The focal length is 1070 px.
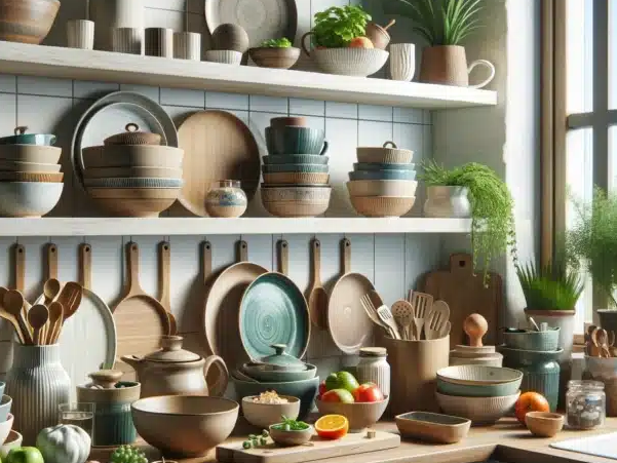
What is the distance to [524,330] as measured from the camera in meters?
3.11

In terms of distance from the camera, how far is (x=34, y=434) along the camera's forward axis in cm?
241

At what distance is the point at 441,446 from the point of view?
252 cm

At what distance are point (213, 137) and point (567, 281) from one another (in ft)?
3.59

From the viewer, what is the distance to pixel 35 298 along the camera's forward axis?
8.53 ft

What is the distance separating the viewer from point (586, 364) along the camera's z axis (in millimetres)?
2913

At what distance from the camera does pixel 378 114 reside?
10.8 ft

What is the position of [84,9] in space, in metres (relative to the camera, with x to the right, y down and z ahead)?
(-0.56, -0.56, 2.69)

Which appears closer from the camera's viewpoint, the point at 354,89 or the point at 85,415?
the point at 85,415

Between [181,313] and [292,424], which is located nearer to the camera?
[292,424]

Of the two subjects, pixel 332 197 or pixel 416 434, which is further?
pixel 332 197

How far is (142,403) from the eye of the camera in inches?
94.9

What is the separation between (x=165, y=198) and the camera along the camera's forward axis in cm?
254

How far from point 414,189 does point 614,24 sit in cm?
78

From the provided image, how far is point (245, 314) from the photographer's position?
9.67 feet

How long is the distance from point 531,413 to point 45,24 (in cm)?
149

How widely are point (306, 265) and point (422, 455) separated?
0.85 m

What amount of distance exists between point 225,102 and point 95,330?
2.40 feet

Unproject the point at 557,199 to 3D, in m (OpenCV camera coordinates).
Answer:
(0.76, -0.10, 3.29)

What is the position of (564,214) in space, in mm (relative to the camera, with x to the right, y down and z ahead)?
(770, -53, 3262)

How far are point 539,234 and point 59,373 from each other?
1572 millimetres
